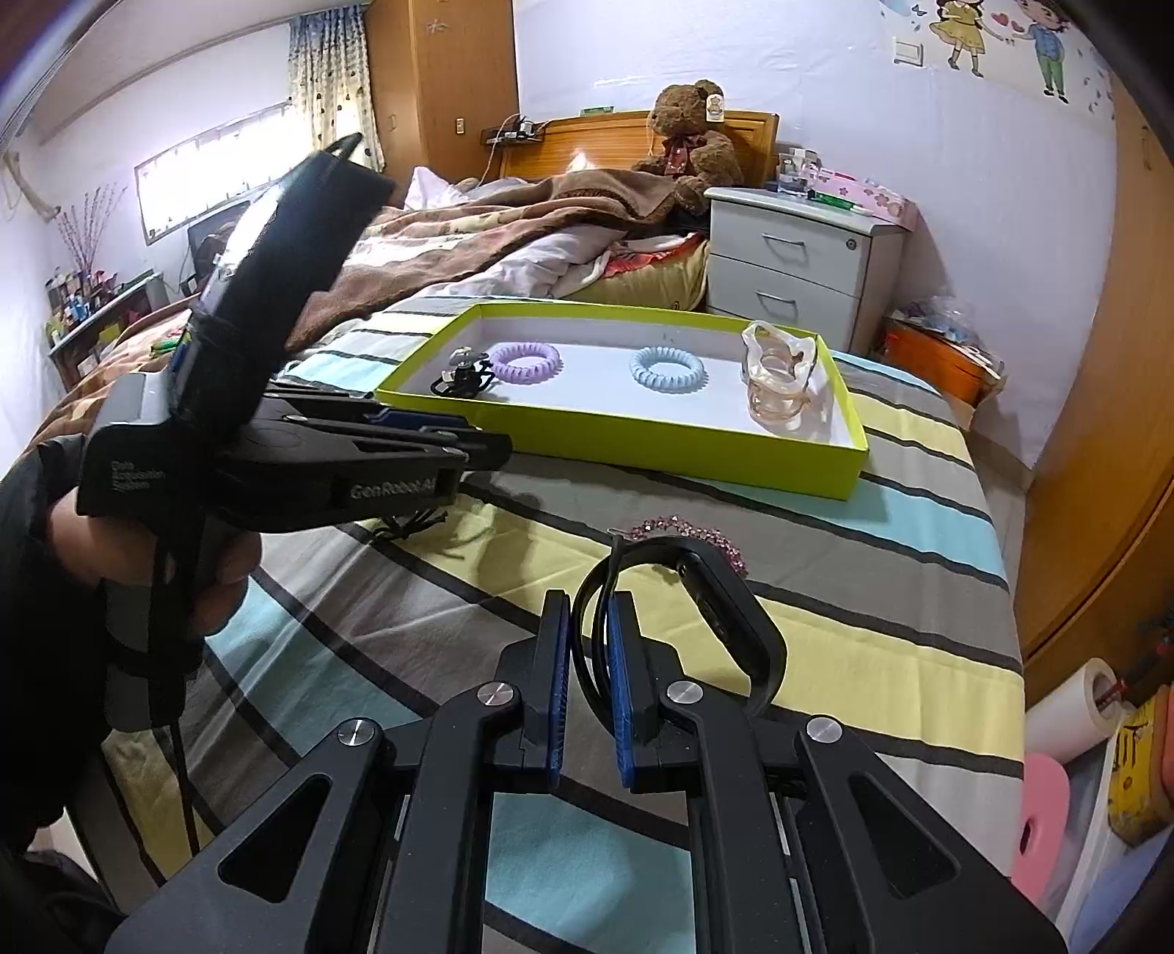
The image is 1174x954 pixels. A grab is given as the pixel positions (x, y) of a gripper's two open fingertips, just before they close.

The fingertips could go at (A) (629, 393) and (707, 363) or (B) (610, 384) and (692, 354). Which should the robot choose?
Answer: A

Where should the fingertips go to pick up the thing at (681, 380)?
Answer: [[614, 370], [718, 378]]

